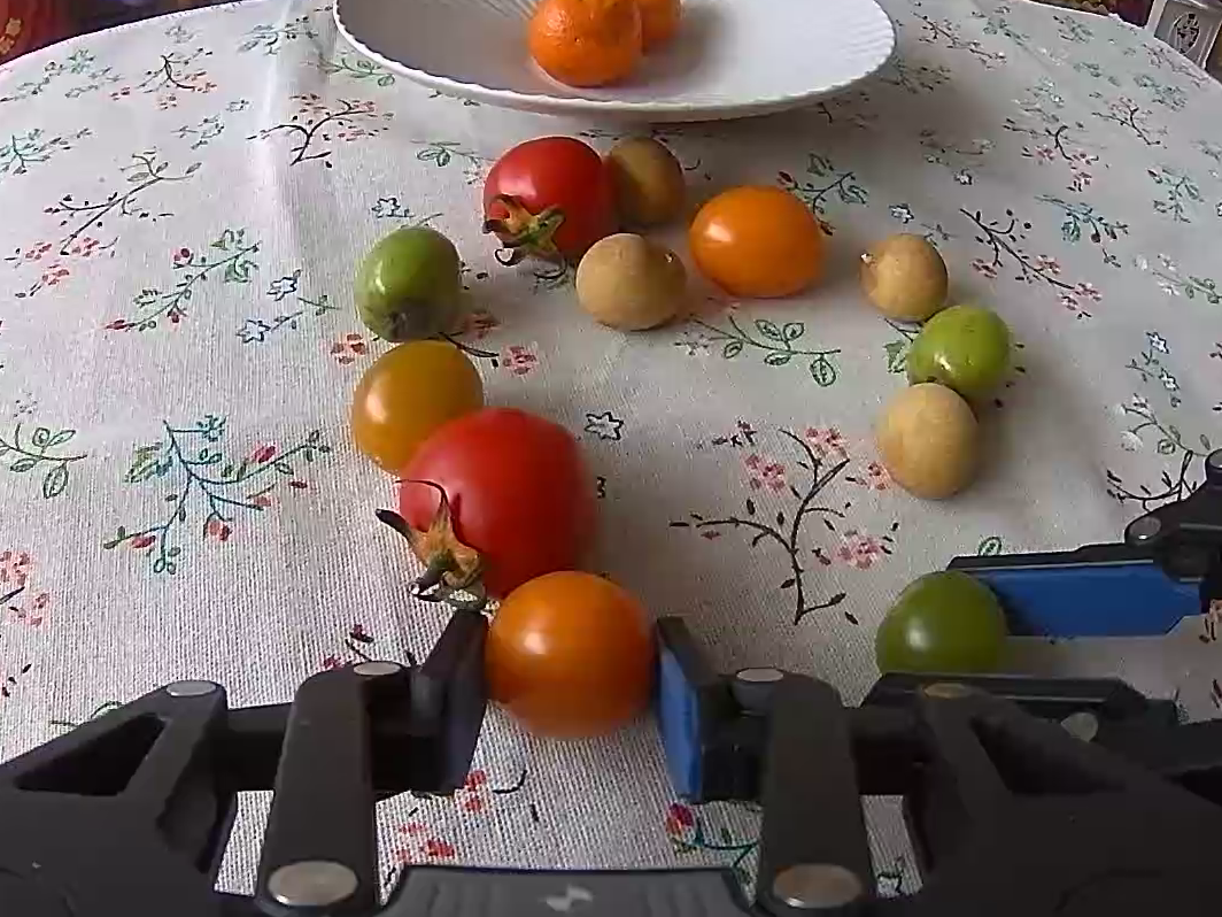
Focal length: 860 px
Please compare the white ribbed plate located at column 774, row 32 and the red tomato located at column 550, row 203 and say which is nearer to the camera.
The white ribbed plate located at column 774, row 32 and the red tomato located at column 550, row 203 differ in depth, and the closer of them is the red tomato.

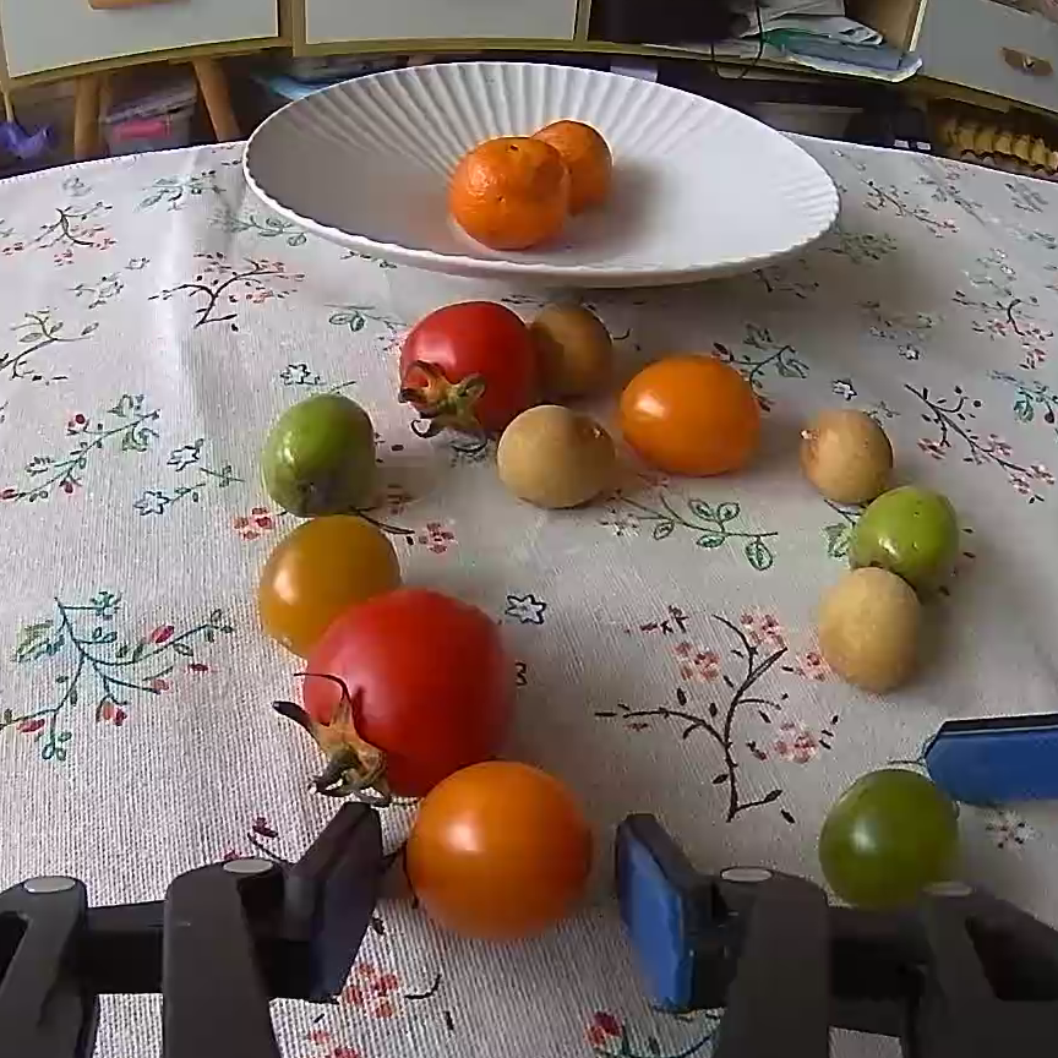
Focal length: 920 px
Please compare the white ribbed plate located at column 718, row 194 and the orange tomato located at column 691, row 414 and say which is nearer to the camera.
The white ribbed plate located at column 718, row 194 and the orange tomato located at column 691, row 414 differ in depth, and the closer of them is the orange tomato.

